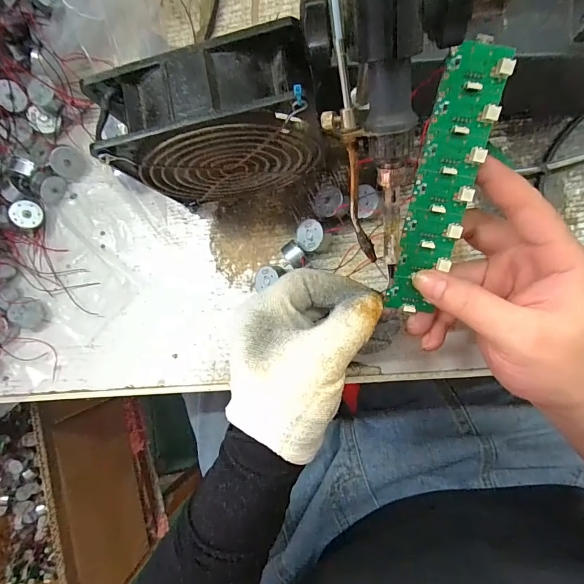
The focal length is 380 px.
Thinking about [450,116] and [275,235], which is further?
[275,235]

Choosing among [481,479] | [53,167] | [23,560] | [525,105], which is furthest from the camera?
[23,560]

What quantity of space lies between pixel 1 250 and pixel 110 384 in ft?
0.480

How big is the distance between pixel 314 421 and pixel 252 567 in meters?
0.146

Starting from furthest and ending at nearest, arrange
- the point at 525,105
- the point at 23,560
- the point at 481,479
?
the point at 23,560 → the point at 481,479 → the point at 525,105

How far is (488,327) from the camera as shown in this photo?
195 millimetres

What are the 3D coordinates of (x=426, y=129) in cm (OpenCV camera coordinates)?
(6.8, -8.3, 19.3)

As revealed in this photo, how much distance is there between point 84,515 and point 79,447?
96 millimetres

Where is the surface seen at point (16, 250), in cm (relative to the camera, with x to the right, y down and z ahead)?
(-23.6, -3.6, 32.4)

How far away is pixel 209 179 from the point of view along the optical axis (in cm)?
25.6

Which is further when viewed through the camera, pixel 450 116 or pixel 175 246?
pixel 175 246

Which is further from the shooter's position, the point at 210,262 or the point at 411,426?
the point at 411,426

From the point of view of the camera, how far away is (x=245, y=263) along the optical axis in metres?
0.306

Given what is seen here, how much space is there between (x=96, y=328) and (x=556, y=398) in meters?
0.330

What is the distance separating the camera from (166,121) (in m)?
0.191

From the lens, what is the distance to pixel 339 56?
165 mm

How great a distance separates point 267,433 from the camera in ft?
0.660

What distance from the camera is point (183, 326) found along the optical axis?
0.312 m

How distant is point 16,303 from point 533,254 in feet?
1.244

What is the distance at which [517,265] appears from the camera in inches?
8.51

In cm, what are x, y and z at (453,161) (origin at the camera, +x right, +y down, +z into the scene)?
(8.4, -6.8, 19.8)

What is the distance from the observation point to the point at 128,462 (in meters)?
0.641

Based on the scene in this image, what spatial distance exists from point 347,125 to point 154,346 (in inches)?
9.11
